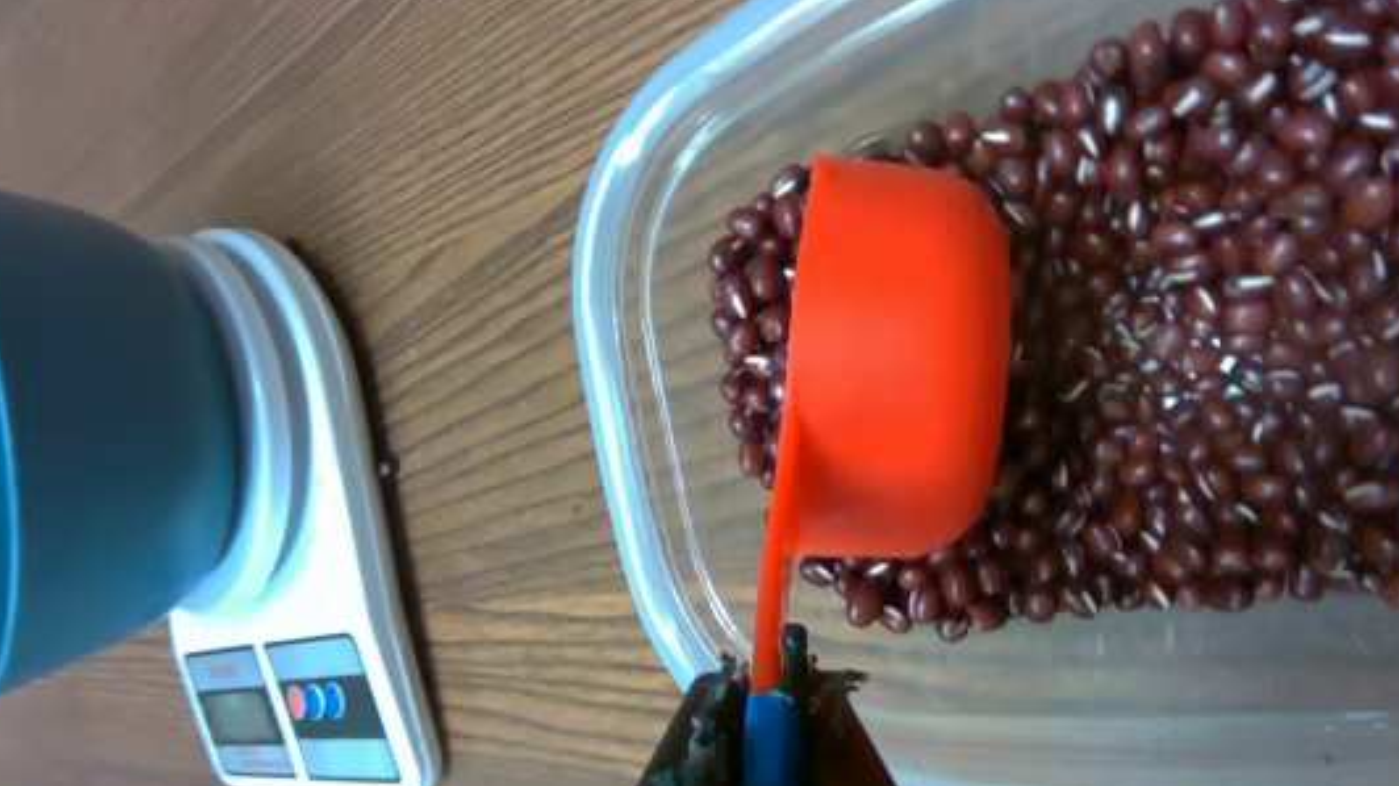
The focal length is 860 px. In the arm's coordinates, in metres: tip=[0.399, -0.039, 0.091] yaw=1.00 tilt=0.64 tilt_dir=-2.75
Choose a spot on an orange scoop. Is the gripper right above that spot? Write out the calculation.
Orange scoop: pixel (900, 282)
Spot straight below the gripper: (985, 585)
Error right in the image ≈ 0.000 m
Error up in the image ≈ 0.050 m
Image right, in the arm's axes = (cos(yaw), sin(yaw)) = (cos(1.00), sin(1.00)) = (0.540, 0.841)
Image up, in the arm's axes = (-sin(yaw), cos(yaw)) = (-0.841, 0.540)
Move = error right × image right + error up × image up = 0.000 × (0.540, 0.841) + 0.050 × (-0.841, 0.540) = (-0.042, 0.027) m
New position = tip + move = (0.399, -0.039) + (-0.042, 0.027) = (0.357, -0.012) m
Length of the move = √((-0.042)² + 0.027²) = 0.050 m
Lined up (within 0.02 m)? 0.050 ≥ 0.02, so no
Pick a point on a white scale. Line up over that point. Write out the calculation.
White scale: pixel (293, 650)
Spot straight below the gripper: (985, 585)
Error right in the image ≈ -0.268 m
Error up in the image ≈ -0.072 m
Image right, in the arm's axes = (cos(yaw), sin(yaw)) = (cos(1.00), sin(1.00)) = (0.540, 0.841)
Image up, in the arm's axes = (-sin(yaw), cos(yaw)) = (-0.841, 0.540)
Move = error right × image right + error up × image up = -0.268 × (0.540, 0.841) + (-0.072) × (-0.841, 0.540) = (-0.084, -0.264) m
New position = tip + move = (0.399, -0.039) + (-0.084, -0.264) = (0.315, -0.303) m
Length of the move = √((-0.084)² + (-0.264)²) = 0.277 m
Lined up already (within 0.02 m)? 0.277 ≥ 0.02, so no
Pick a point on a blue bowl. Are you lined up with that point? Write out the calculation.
Blue bowl: pixel (95, 387)
Spot straight below the gripper: (985, 585)
Error right in the image ≈ -0.243 m
Error up in the image ≈ 0.028 m
Image right, in the arm's axes = (cos(yaw), sin(yaw)) = (cos(1.00), sin(1.00)) = (0.540, 0.841)
Image up, in the arm's axes = (-sin(yaw), cos(yaw)) = (-0.841, 0.540)
Move = error right × image right + error up × image up = -0.243 × (0.540, 0.841) + 0.028 × (-0.841, 0.540) = (-0.155, -0.189) m
New position = tip + move = (0.399, -0.039) + (-0.155, -0.189) = (0.244, -0.228) m
Length of the move = √((-0.155)² + (-0.189)²) = 0.244 m
Lined up (within 0.02 m)? 0.244 ≥ 0.02, so no
